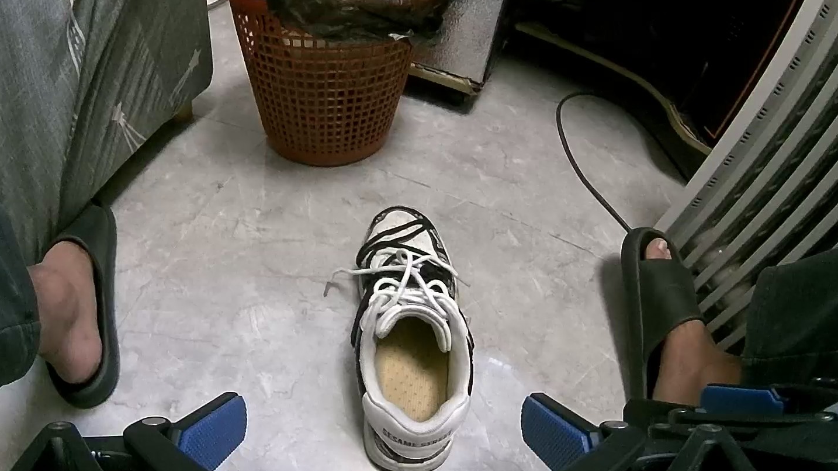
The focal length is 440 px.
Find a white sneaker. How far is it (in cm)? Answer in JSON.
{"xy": [410, 336], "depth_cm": 43.9}
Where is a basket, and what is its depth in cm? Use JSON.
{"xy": [325, 101], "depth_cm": 46.7}
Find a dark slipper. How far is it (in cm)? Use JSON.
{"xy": [660, 288], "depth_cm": 42.7}
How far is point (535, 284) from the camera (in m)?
0.516
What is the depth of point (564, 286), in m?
0.520
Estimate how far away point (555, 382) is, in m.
0.451
